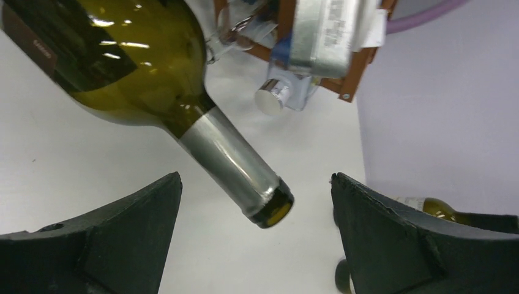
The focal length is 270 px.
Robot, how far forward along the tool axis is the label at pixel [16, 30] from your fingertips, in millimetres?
23mm ahead.
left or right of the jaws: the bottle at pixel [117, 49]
Looks like left.
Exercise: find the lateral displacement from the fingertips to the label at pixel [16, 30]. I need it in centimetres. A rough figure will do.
Probably 10cm left.
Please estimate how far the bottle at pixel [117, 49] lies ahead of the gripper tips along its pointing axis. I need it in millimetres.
16mm more.
